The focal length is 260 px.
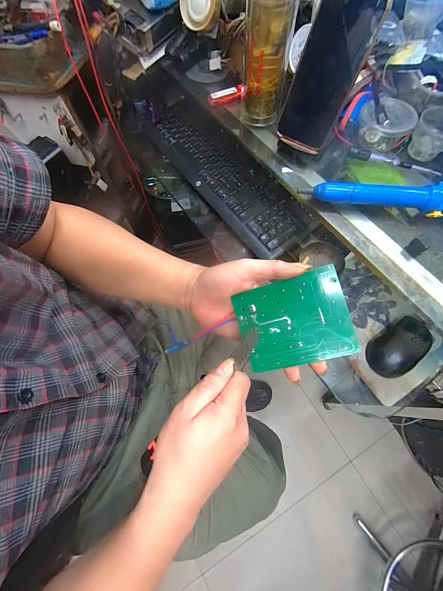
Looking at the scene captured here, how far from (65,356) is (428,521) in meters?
1.369

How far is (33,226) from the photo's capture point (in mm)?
280

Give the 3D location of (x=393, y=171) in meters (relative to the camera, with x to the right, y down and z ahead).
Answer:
(0.273, -0.196, 0.414)

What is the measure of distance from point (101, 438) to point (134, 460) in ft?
0.416

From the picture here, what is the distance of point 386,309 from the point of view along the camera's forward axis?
453 millimetres

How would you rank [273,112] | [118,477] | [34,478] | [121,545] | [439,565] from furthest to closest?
[439,565]
[273,112]
[118,477]
[34,478]
[121,545]

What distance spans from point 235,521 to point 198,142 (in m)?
0.737

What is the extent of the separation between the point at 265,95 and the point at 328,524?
131.4cm

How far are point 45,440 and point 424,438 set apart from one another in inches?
44.69

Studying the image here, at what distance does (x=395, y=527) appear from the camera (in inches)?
37.43

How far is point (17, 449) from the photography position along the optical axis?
24.8cm

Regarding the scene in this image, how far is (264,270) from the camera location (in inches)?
10.88

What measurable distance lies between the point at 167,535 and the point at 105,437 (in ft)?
0.463

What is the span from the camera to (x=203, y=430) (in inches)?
9.47

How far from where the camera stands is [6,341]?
237 mm

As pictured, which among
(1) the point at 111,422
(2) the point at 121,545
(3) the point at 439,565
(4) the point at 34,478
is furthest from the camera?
(3) the point at 439,565

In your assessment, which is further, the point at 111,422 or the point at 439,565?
the point at 439,565

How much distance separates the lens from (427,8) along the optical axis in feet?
1.313

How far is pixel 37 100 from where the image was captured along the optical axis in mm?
555

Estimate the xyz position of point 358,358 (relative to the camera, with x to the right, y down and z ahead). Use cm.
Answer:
(22.2, 10.1, 42.2)

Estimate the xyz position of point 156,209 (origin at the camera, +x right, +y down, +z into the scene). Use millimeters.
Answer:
(-214, -284, 858)

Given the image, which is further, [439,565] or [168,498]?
[439,565]

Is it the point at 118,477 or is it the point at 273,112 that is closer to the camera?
the point at 118,477
